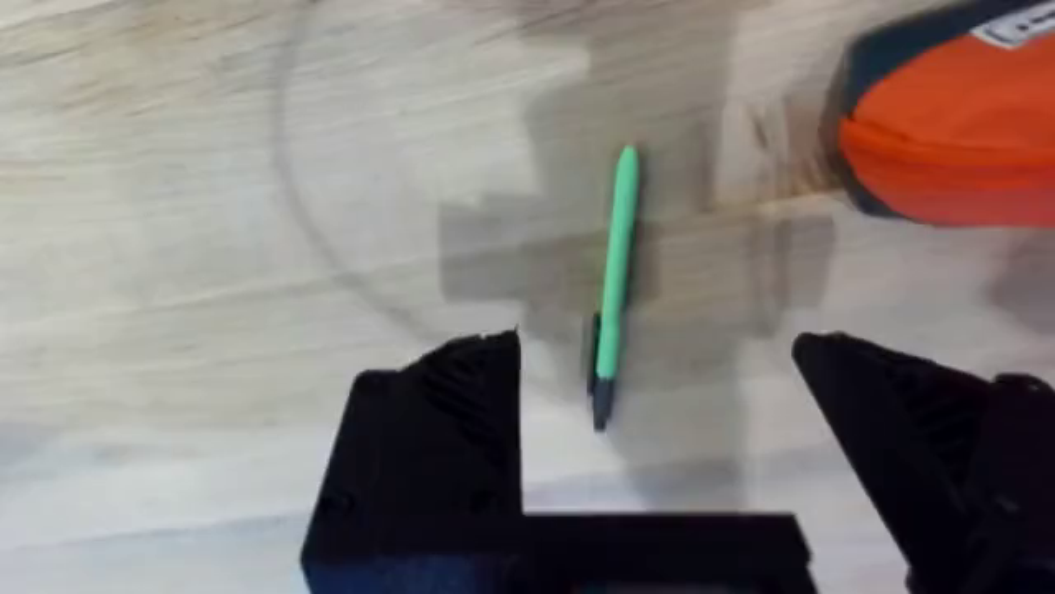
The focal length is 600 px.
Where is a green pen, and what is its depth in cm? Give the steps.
Position in the image: (614, 282)
Opposite edges: (595, 425), (633, 146)
Apparent size = sqrt((633 - 595)^2 + (425 - 146)^2) = 282 px
Real size ≈ 14.4 cm
Distance from the camera = focal length * real size / apparent size = 600 * 14.4 / 282 = 30.6 cm
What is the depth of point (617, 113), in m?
0.269
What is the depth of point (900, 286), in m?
0.292
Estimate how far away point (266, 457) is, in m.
0.345
